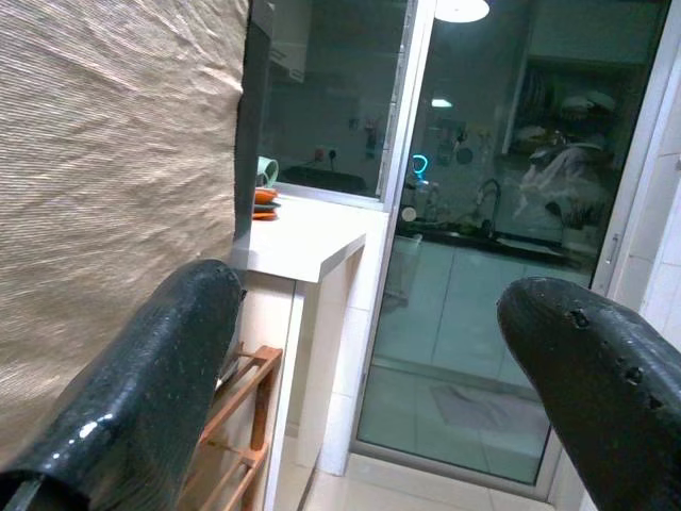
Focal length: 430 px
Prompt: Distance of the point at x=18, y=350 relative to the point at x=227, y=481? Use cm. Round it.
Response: 48 centimeters

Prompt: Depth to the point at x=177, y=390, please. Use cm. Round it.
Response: 7 centimeters

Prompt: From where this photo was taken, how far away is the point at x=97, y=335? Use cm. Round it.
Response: 30 centimeters

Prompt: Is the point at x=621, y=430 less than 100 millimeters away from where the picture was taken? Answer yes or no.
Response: yes

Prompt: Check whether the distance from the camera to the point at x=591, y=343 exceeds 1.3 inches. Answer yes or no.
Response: yes

